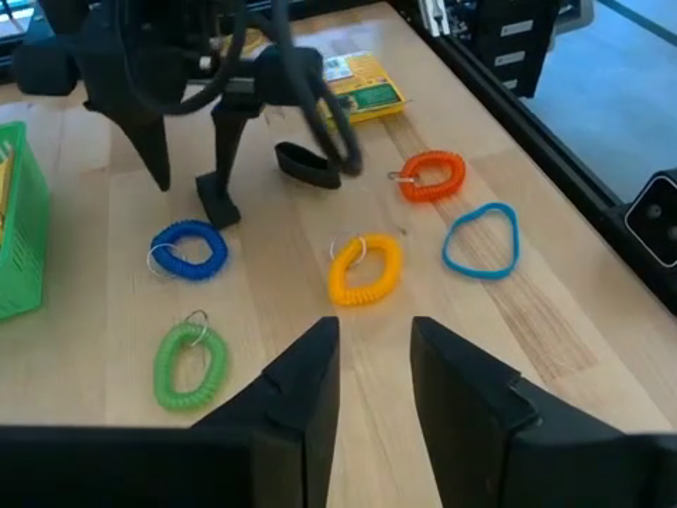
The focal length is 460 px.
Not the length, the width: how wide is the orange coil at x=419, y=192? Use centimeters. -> 5.4 cm
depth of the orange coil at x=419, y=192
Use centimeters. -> 33.4 cm
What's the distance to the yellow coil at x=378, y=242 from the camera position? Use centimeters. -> 30.8 cm
